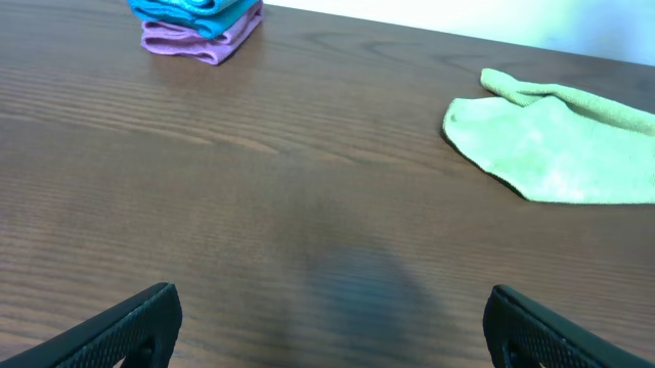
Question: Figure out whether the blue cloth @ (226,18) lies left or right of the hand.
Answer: left

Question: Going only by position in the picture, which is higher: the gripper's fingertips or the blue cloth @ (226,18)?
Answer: The blue cloth @ (226,18).

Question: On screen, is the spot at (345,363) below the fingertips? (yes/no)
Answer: Yes.

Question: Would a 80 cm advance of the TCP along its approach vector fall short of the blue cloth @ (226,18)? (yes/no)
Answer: No.

